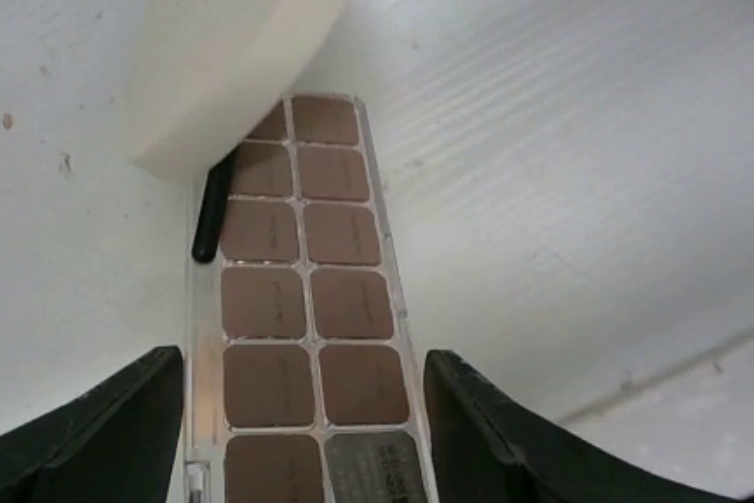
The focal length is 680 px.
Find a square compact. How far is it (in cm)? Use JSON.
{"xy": [309, 458], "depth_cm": 13.9}
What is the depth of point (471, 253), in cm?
25.4
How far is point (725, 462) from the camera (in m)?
0.263
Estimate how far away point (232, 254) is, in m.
0.172
